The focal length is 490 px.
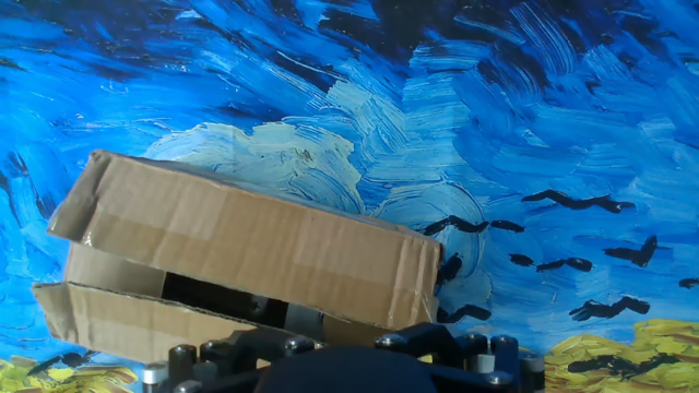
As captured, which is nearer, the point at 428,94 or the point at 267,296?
the point at 267,296

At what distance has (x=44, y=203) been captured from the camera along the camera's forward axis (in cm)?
41.7

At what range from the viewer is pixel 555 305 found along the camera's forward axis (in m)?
0.426

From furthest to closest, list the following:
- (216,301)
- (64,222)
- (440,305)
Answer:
(440,305)
(216,301)
(64,222)

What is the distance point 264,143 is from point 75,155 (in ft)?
0.517

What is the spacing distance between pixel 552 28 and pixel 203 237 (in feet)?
1.115

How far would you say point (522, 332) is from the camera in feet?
1.396

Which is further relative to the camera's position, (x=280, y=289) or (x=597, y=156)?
(x=597, y=156)

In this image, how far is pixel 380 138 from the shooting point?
42.3cm

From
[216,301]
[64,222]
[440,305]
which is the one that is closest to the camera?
[64,222]

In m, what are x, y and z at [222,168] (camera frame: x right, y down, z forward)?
(-0.111, -0.020, 0.421)

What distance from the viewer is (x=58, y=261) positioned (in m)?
0.417

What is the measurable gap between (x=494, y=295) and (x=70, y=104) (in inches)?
15.47

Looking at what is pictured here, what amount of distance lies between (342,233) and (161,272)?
0.107 meters

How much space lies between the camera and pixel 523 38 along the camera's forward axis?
0.426 meters

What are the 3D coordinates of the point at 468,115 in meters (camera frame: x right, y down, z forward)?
(0.099, -0.066, 0.424)

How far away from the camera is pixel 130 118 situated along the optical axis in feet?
1.374

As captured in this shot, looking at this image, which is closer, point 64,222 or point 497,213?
point 64,222

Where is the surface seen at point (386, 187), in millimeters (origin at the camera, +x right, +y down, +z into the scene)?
(29, -4, 424)

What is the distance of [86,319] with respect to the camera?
0.878ft

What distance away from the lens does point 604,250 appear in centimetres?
42.7

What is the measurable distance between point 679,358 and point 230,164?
0.421 metres

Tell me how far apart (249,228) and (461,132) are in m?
0.225
